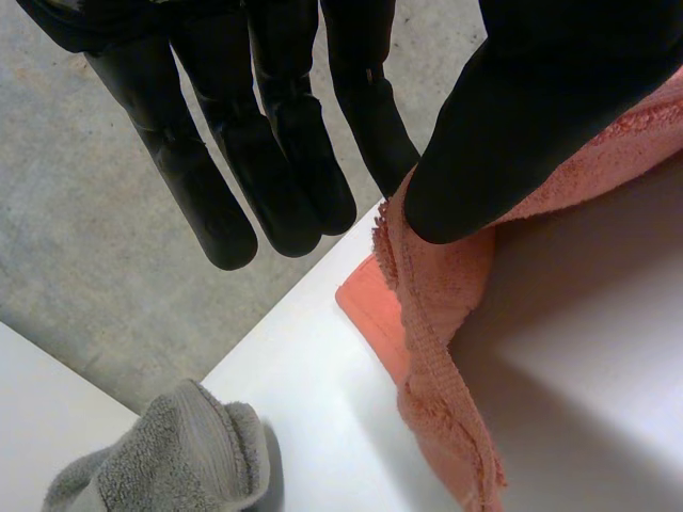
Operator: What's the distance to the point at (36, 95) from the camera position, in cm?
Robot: 51.8 centimetres.
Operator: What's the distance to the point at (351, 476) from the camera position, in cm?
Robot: 26.2 centimetres.
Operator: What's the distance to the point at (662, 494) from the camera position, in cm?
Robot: 16.2 centimetres.
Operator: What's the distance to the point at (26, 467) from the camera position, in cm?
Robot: 44.4 centimetres.
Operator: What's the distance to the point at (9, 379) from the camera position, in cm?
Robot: 49.7 centimetres.
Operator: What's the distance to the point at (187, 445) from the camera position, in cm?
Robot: 27.0 centimetres.
